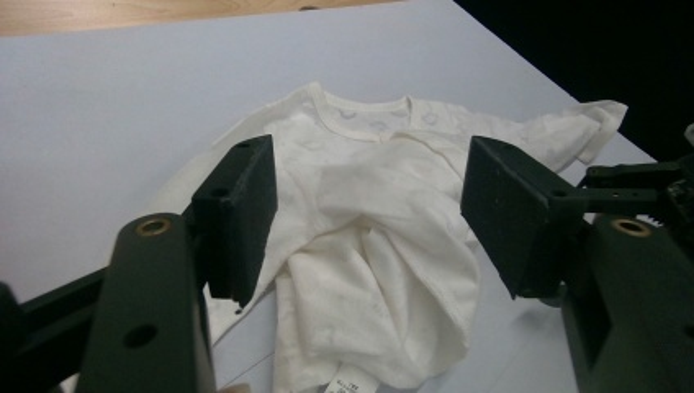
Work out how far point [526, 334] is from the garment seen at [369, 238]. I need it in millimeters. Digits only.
142

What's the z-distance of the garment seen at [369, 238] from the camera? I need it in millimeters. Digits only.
195

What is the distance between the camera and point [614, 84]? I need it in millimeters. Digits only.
604

